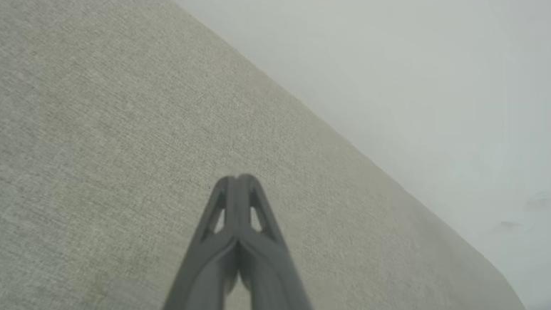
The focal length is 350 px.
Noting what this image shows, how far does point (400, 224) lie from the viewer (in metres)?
0.41

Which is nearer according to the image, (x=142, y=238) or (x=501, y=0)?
(x=142, y=238)

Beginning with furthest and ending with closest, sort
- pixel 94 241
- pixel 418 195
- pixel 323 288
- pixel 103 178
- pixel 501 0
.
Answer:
1. pixel 418 195
2. pixel 501 0
3. pixel 323 288
4. pixel 103 178
5. pixel 94 241

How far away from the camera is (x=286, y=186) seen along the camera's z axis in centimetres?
29.1

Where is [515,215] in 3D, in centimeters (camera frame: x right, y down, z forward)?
(53.6, 13.6, 80.7)

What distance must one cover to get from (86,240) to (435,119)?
2.089 ft

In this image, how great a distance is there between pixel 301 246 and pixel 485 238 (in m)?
0.79

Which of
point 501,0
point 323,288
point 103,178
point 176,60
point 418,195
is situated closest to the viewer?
point 103,178

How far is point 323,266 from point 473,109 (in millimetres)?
516

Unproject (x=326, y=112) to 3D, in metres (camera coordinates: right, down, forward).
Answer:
(0.093, -0.079, 0.659)

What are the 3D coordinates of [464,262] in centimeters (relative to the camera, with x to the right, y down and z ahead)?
(25.5, 14.6, 48.5)

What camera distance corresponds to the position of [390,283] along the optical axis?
1.044 ft

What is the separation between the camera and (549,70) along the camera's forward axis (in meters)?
0.58

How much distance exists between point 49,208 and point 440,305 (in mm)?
364

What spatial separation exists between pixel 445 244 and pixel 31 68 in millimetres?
486

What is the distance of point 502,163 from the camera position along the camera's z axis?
0.71m

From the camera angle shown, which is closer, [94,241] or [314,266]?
[94,241]

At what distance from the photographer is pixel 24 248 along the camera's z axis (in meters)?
0.14

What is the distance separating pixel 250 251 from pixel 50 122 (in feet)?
0.52

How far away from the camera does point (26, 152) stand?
0.16m

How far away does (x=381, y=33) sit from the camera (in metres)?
0.56

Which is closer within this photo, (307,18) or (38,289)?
(38,289)

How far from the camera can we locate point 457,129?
0.67 metres
